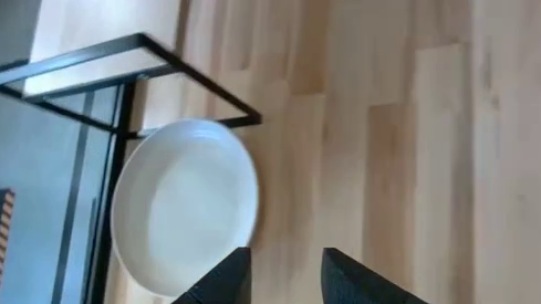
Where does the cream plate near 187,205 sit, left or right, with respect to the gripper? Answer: Left
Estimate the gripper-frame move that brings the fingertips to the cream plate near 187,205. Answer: Left by 9.4 cm; down by 9.2 cm; forward by 29.8 cm
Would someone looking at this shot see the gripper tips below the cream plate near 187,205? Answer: Yes
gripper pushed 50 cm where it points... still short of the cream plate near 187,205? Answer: No
